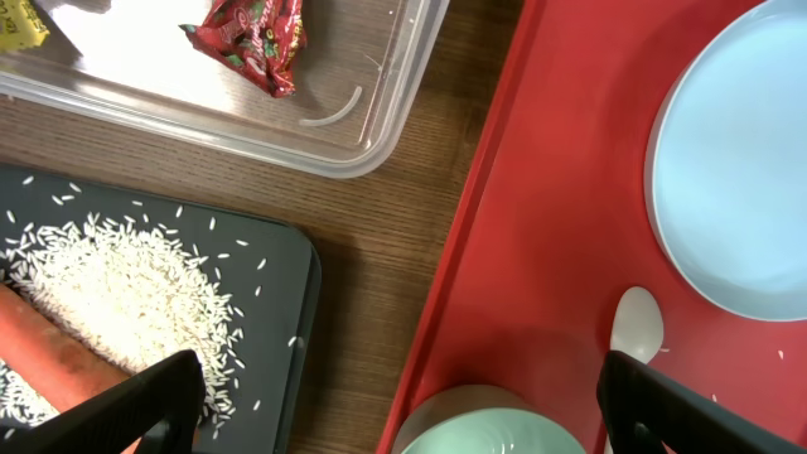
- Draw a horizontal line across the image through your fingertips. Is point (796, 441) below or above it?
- Below
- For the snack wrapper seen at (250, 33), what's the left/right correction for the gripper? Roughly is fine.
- Left by 68 mm
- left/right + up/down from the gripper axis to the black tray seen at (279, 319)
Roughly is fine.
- Left by 71 mm; down by 79 mm
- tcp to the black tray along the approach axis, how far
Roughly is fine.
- 118 mm
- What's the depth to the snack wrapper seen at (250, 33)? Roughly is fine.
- 182 mm
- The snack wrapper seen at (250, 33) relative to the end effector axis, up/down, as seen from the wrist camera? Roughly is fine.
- Up by 70 mm
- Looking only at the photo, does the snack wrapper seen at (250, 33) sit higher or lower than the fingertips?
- Higher
